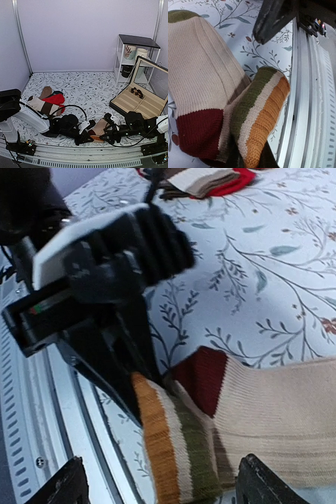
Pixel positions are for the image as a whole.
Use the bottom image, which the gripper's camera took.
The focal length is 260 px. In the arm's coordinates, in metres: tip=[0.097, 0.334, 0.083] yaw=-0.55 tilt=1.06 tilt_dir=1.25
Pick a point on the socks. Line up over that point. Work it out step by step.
Socks: pixel (308, 415)
Spot straight below the gripper: (185, 472)
Gap right in the image ~ 0.070 m
Gap up in the image ~ 0.024 m
Image right, in the arm's axes = (cos(yaw), sin(yaw)) = (cos(-0.55), sin(-0.55)) = (0.853, -0.523)
Image up, in the arm's axes = (-sin(yaw), cos(yaw)) = (0.523, 0.853)
Move = gap right * image right + gap up * image up = 0.070 * (0.853, -0.523) + 0.024 * (0.523, 0.853) = (0.072, -0.016) m
Goal = tip + move = (0.097, 0.334) + (0.072, -0.016) = (0.169, 0.318) m
Distance to move = sqrt(0.072**2 + (-0.016)**2) = 0.074 m
Lined up already (within 0.02 m)? 0.074 >= 0.02, so no
